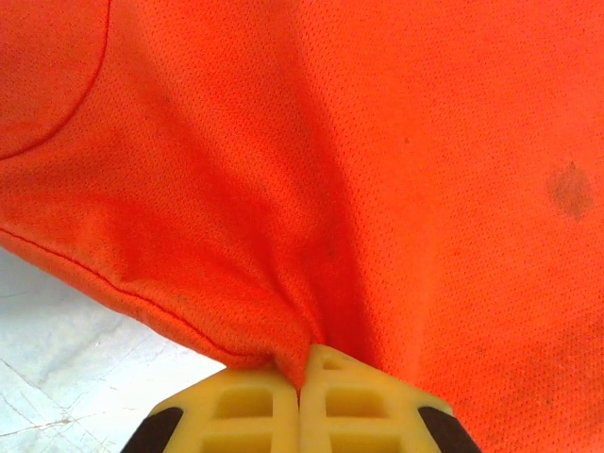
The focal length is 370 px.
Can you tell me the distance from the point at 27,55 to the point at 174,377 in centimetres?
12.6

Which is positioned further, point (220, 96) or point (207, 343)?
point (220, 96)

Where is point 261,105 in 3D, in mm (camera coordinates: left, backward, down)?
(10, -109, -36)

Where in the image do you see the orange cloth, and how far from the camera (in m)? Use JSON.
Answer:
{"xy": [377, 142], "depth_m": 0.101}

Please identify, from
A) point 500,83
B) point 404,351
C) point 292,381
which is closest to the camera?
point 292,381

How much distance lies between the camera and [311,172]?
104 mm

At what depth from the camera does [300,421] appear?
60 millimetres

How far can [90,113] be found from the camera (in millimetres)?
117

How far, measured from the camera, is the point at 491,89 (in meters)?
0.123

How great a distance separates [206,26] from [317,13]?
35mm

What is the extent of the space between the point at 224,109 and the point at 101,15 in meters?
0.053

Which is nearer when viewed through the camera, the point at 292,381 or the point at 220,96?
the point at 292,381

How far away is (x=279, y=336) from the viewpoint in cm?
7.6

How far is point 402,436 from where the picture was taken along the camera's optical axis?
0.057 m

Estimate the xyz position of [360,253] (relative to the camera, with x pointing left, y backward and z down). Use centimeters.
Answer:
(-1.7, -9.7, 0.7)

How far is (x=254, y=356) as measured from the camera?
7.4 centimetres

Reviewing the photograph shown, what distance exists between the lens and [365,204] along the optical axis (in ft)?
0.319
